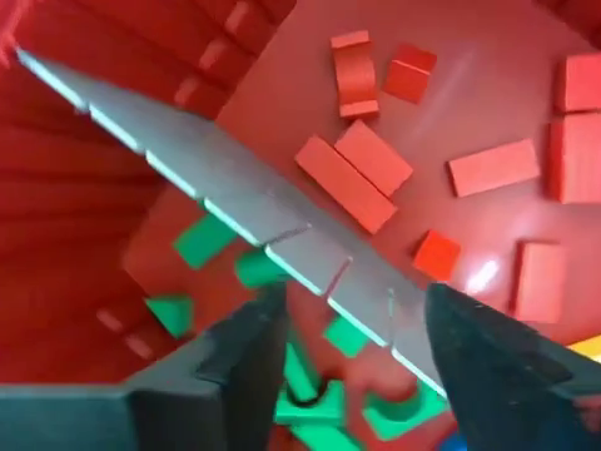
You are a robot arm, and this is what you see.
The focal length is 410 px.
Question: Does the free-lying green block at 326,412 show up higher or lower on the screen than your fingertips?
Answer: lower

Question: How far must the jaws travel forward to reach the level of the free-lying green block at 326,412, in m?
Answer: 0.158

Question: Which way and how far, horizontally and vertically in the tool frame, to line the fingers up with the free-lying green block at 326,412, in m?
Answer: 0.006 to the left / 0.193 down

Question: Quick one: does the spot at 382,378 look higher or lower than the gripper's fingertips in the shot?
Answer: lower

